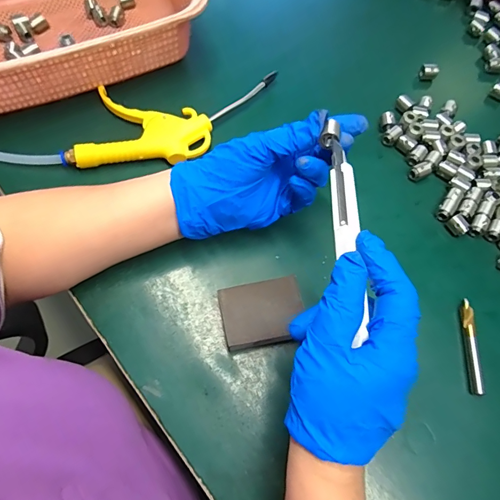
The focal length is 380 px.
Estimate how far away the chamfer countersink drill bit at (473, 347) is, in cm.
32.6
